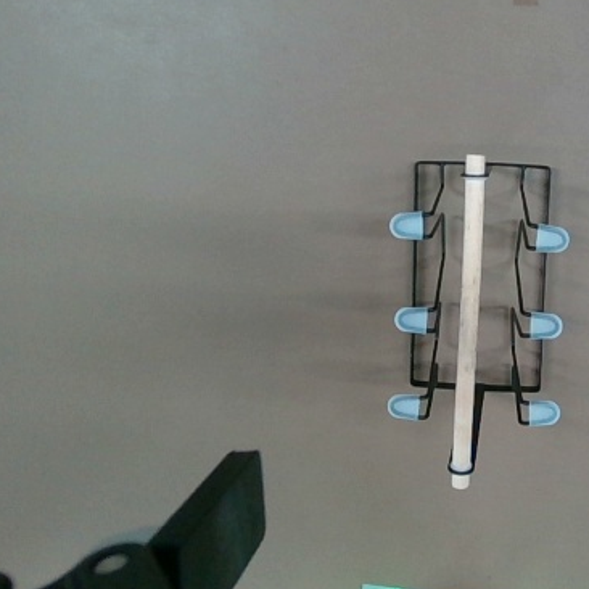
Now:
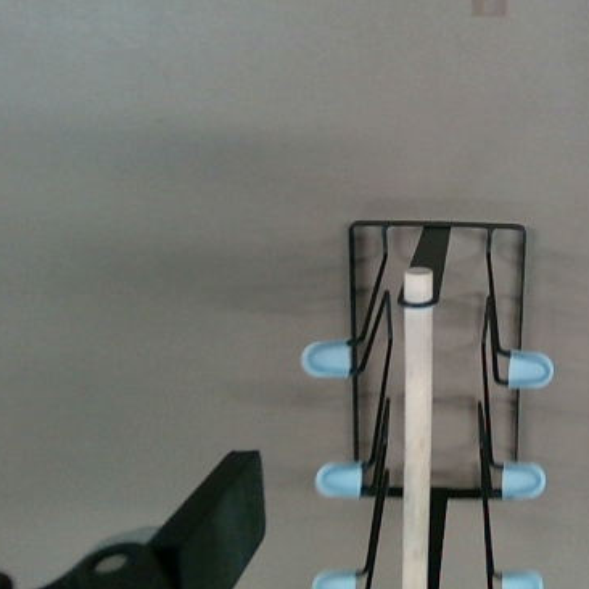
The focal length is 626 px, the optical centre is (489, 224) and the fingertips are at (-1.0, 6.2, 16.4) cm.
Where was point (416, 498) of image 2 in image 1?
[469, 324]
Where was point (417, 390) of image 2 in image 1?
[471, 241]
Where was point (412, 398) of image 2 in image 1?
[467, 247]
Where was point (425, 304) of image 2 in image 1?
[479, 176]
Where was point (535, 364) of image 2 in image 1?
[556, 235]
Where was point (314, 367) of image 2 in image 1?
[399, 231]
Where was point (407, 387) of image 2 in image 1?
[464, 240]
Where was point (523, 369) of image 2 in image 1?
[548, 237]
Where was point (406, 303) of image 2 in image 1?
[467, 173]
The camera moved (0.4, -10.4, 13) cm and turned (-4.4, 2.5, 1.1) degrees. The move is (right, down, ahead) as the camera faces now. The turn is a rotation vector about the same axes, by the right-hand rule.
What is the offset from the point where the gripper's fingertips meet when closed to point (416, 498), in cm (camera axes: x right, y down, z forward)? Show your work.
Match in image 1: (469, 324)
Lens distortion: small
With the camera's turn undone = (469, 324) rotated by (4.4, -2.5, -1.1) degrees = (443, 276)
Parallax in y = 276 - 498 = -222 px
Pixels from centre = 276 - 224 = 52 px
Depth = (focal length * move down - pixels from centre * move ahead) / parallax = (626 * (-10.4) - 52 * 13) / (-222) = (-6510.4 - 676) / (-222) = -7186.4 / (-222) = 32.4 cm
Right of the camera = (x - centre x) * depth / focal length = (416 - 489) * 32.4 / 626 = -3.8 cm
Down from the camera = (y - centre y) * depth / focal length = (498 - 224) * 32.4 / 626 = 14.2 cm
From the fingertips = (right, down, depth) - fingertips = (-3.8, 14.2, 32.4) - (-1.0, 6.2, 16.4) = (-2.8, 8.0, 16.0) cm
Is that point where the fingertips would close? no
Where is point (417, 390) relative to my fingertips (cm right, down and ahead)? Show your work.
Match in image 1: (471, 241)
Lens distortion: small
With the camera's turn undone = (471, 241) rotated by (4.4, -2.5, -1.1) degrees = (443, 193)
Parallax in y = 193 - 390 = -197 px
Pixels from centre = 193 - 224 = -31 px
Depth = (focal length * move down - pixels from centre * move ahead) / parallax = (626 * (-10.4) - (-31) * 13) / (-197) = (-6510.4 - (-403)) / (-197) = -6107.4 / (-197) = 31.0 cm
Right of the camera = (x - centre x) * depth / focal length = (417 - 489) * 31.0 / 626 = -3.6 cm
Down from the camera = (y - centre y) * depth / focal length = (390 - 224) * 31.0 / 626 = 8.2 cm
From the fingertips = (right, down, depth) - fingertips = (-3.6, 8.2, 31.0) - (-1.0, 6.2, 16.4) = (-2.6, 2.0, 14.6) cm
Is that point where the fingertips would close? no
